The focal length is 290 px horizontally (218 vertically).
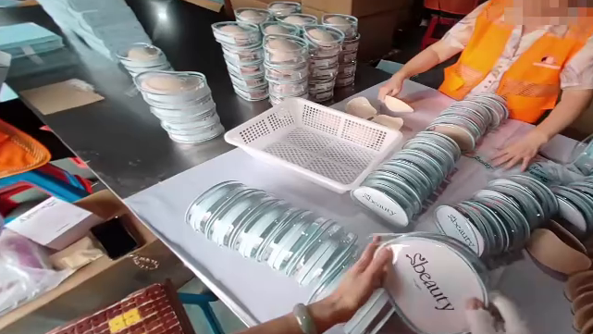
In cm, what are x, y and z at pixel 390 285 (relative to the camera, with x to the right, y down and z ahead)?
(13.2, 22.0, 41.2)

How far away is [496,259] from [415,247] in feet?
1.314

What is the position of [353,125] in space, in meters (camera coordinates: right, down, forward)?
(0.176, -0.172, 0.888)

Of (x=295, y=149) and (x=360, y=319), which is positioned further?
(x=295, y=149)

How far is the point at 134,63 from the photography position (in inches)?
46.62

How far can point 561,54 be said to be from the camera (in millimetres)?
684

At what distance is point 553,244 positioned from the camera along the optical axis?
21.72 inches

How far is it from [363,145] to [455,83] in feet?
1.703

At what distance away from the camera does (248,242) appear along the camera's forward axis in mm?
629

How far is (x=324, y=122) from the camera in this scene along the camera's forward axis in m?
0.958

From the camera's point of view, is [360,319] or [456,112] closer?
[360,319]

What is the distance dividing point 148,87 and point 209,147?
1.041 feet

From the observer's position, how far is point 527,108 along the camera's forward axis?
896 millimetres

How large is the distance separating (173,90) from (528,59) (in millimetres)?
1043

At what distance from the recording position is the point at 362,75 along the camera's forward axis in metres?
2.622

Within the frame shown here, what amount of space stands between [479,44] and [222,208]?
996 mm

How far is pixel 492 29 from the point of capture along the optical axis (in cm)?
77.9

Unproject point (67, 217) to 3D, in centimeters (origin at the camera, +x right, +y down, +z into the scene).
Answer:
(-68.8, 19.9, 109.5)

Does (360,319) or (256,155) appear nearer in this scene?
(360,319)

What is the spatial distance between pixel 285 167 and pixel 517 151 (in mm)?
694

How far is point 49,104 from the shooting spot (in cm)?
125.4
